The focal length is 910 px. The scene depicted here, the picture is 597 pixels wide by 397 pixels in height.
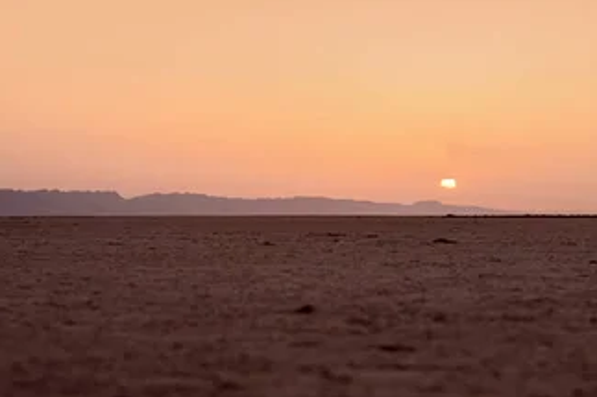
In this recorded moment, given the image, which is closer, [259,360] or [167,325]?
[259,360]

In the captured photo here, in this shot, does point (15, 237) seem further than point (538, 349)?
Yes

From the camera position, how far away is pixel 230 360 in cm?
1050

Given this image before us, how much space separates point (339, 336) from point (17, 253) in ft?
68.6

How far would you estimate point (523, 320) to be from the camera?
13.2 meters

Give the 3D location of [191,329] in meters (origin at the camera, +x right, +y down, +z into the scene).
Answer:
(-1.48, 1.83, 12.93)

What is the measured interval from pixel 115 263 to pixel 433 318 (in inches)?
567

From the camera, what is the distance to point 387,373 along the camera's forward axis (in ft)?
31.4

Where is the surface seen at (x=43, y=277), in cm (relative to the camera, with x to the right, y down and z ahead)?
(-576, 181, 2137)

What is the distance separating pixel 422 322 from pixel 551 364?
134 inches

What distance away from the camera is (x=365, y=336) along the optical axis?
11.9 meters

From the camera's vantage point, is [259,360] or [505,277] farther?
[505,277]

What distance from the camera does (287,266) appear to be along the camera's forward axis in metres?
24.3

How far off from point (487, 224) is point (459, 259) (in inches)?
1916

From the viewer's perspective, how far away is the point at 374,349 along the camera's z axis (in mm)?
10948

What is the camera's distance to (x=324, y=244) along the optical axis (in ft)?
122

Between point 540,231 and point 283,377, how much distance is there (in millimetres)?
46742

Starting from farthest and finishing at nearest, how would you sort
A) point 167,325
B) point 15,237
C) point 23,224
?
point 23,224 > point 15,237 > point 167,325

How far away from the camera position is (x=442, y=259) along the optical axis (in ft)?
87.8

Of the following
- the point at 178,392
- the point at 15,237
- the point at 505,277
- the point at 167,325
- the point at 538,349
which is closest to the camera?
the point at 178,392

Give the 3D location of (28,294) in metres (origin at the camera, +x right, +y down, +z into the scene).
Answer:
(-5.03, 1.80, 17.65)

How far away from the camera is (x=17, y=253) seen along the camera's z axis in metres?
30.5

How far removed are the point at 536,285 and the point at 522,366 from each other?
29.0ft
